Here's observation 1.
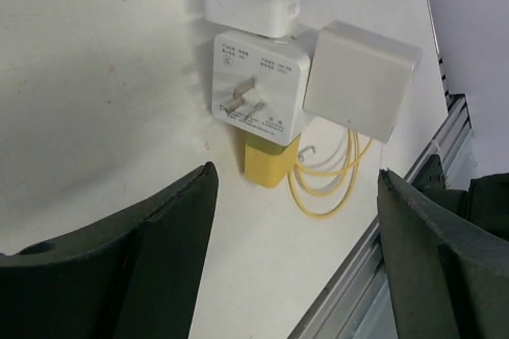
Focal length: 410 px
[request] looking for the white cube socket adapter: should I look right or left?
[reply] right
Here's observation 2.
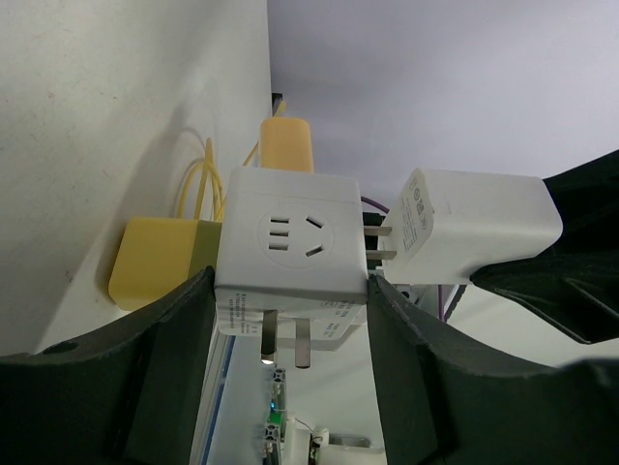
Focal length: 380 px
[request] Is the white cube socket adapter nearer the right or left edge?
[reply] right
